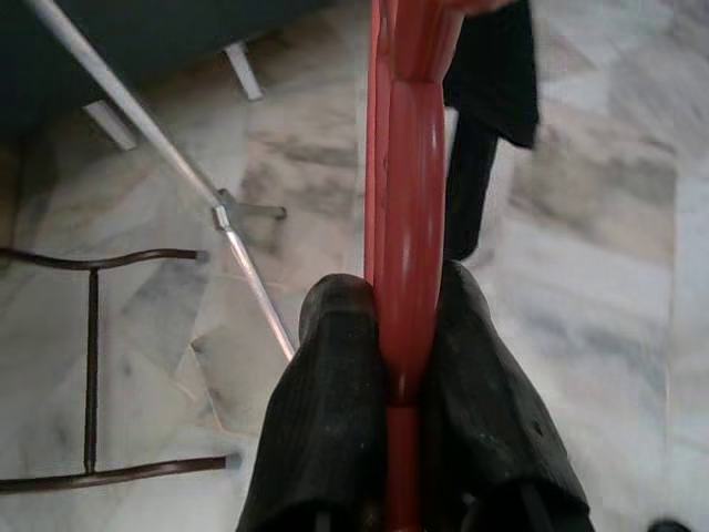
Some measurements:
Which is at less depth: the spot at pixel (187, 249) or the spot at pixel (634, 433)?
Answer: spot at pixel (634, 433)
What's the z-distance of the spot at pixel (687, 21) from the camera? (Unit: inches) Roughly is fine. Number only.
Answer: 43
How far from the spot at pixel (687, 21) is the spot at pixel (187, 249)? (Unit: inches) Roughly is fine. Number only.
Answer: 52
